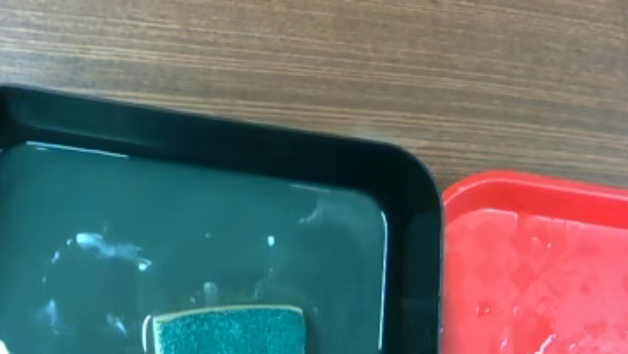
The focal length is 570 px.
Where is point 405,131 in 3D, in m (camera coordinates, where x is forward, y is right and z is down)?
(0.274, 0.043, -0.022)

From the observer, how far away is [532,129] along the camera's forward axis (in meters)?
0.290

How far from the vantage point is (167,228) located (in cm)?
23.3

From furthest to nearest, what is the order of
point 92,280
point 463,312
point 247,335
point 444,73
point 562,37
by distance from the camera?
point 562,37 → point 444,73 → point 463,312 → point 92,280 → point 247,335

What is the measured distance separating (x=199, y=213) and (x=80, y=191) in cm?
4.9

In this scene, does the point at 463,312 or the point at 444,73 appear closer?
the point at 463,312

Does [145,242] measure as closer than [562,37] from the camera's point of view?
Yes

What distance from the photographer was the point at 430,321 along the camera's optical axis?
21.1 centimetres

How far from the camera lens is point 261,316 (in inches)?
8.06

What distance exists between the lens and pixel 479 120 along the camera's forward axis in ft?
0.935

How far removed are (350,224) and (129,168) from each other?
9.8cm

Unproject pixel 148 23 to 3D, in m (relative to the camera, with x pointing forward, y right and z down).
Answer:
(0.260, -0.076, -0.070)

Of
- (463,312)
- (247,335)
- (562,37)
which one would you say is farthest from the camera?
(562,37)

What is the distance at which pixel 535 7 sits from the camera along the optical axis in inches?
12.28

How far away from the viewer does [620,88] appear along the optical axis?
310mm

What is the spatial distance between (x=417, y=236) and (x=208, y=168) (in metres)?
0.092

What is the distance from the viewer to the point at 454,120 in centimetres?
28.2

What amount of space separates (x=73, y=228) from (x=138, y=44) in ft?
0.289

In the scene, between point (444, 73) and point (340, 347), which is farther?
point (444, 73)

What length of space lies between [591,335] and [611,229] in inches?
2.06

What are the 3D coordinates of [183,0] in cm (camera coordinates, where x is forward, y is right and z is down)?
(26.8, -6.1, -8.2)

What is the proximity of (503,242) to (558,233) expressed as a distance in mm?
29

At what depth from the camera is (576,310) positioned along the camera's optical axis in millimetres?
266
